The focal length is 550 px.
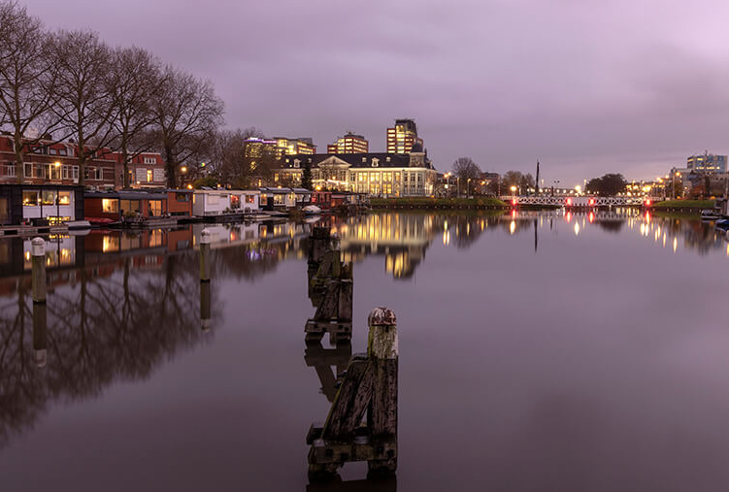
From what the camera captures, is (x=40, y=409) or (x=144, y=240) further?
(x=144, y=240)

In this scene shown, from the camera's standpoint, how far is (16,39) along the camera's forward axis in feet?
149

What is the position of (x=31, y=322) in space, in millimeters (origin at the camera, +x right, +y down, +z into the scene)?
(-9280, 2139, 14831)

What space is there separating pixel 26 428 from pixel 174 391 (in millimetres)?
2607

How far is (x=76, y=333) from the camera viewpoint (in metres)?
14.0

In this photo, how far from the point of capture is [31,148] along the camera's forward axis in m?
69.2

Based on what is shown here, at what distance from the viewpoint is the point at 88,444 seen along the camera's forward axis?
8.06 meters

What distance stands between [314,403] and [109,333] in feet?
23.4

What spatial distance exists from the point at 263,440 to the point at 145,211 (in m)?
55.5

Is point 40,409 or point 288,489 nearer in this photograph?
point 288,489

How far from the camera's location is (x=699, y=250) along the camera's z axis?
146 ft

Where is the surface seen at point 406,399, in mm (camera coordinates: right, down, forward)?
(802, 3002, 10769)

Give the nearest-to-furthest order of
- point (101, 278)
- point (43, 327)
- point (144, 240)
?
point (43, 327) < point (101, 278) < point (144, 240)

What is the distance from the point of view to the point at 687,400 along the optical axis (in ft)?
37.2

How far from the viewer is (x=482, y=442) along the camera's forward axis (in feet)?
29.2

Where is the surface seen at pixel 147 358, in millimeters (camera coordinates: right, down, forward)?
(-5047, 2614, 12467)

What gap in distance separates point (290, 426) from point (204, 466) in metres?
1.84

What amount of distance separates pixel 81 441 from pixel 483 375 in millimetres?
8210

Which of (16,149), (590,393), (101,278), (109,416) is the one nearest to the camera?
(109,416)

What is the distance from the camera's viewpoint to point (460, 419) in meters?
9.83

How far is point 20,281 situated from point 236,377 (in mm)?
14448

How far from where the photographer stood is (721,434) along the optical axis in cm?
966

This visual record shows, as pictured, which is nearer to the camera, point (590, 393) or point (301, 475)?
point (301, 475)
